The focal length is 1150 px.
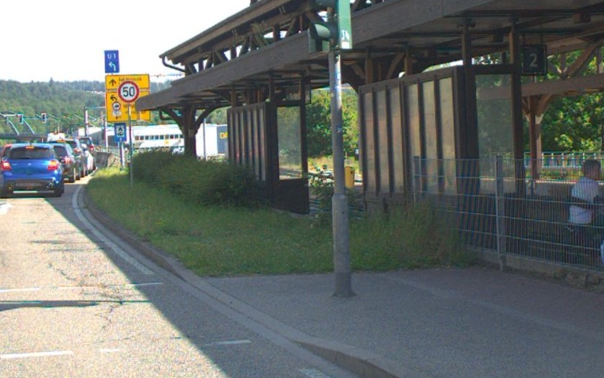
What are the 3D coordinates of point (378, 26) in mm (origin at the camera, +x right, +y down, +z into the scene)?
(1057, -2137, 15819)

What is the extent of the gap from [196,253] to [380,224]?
2506mm

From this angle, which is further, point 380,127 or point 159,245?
point 380,127

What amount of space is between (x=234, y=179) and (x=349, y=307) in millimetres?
12742

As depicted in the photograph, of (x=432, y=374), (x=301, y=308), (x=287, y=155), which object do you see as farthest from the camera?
(x=287, y=155)

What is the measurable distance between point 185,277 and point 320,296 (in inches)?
89.5

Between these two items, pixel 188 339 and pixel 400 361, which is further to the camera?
pixel 188 339

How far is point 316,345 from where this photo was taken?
8529mm

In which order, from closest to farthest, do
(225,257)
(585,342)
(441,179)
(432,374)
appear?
(432,374), (585,342), (225,257), (441,179)

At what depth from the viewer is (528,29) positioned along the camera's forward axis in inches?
660

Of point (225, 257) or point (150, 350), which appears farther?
point (225, 257)

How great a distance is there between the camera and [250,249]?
1432cm

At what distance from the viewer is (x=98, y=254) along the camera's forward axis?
15753mm

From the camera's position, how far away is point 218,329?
9593 mm

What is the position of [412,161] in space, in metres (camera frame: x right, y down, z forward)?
(1.58, -0.38, 16.40)

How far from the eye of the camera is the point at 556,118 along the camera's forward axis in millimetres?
50511

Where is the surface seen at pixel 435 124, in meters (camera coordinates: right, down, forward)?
(1.78, -0.82, 15.32)

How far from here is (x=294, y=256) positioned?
13.7 metres

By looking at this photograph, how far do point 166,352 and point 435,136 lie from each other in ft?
25.2

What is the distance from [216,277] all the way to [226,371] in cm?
510

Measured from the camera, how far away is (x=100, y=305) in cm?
1102

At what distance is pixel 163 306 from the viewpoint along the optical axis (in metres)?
10.9

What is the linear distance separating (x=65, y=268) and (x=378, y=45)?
6.66 m
